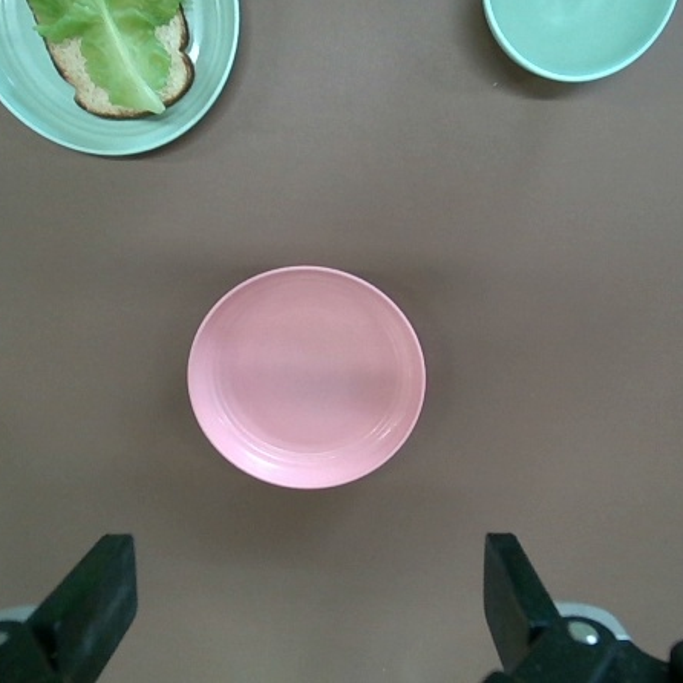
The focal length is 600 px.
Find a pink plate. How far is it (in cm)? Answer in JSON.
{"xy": [308, 372], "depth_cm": 51.9}
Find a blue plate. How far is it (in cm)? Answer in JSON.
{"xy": [9, 54], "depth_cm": 44.0}
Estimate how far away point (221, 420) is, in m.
0.517
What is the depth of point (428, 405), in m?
0.530
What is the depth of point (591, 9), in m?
0.433
